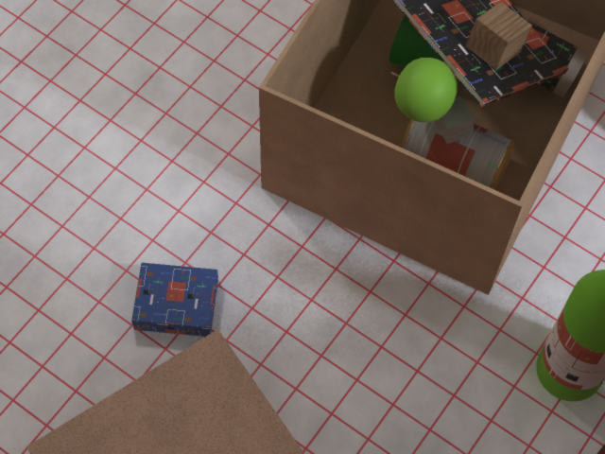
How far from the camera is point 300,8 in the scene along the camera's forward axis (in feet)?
5.29

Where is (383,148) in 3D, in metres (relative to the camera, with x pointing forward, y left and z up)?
(1.275, -0.084, 0.081)

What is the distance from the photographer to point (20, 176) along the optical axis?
1.49 metres

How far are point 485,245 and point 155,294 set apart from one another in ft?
1.23

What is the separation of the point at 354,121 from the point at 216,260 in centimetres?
25.3

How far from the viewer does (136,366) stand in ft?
4.55

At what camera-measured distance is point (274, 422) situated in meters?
1.30

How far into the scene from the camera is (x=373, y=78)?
1562 millimetres

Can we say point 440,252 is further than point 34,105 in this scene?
No

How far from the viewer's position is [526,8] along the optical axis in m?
1.61

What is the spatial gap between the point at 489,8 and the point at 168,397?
1.918 ft

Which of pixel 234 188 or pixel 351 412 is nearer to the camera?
pixel 351 412

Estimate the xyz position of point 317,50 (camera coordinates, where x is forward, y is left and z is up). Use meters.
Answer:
(1.431, -0.017, 0.204)

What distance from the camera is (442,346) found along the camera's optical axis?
4.605 feet

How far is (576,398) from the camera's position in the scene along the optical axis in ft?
4.49

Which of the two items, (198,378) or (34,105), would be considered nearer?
(198,378)

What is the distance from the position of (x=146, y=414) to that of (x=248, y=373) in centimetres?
11.7
